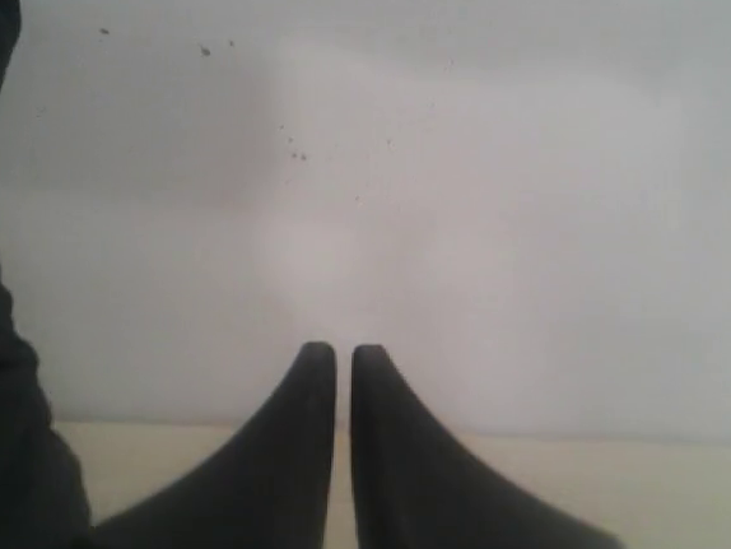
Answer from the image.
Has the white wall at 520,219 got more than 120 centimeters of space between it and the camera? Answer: No
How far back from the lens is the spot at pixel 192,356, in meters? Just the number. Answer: 0.663
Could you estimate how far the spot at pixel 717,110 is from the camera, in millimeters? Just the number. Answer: 682
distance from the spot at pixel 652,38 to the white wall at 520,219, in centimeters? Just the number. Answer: 22.7
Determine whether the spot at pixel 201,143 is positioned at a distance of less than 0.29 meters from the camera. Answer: No
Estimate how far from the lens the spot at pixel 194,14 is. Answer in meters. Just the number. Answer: 0.567
